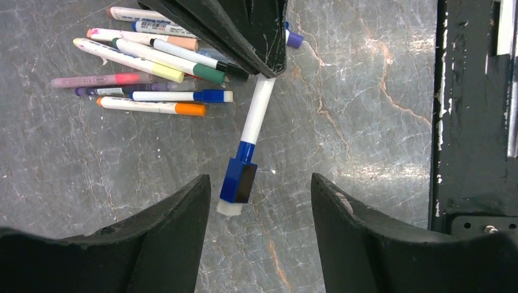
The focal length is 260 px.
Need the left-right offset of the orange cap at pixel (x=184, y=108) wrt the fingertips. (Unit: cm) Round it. 8 to the left
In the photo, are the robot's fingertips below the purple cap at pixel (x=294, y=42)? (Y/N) Y
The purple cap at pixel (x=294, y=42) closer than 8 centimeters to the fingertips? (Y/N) N
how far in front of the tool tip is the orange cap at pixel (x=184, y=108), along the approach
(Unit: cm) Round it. 13
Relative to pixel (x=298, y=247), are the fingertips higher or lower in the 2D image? higher
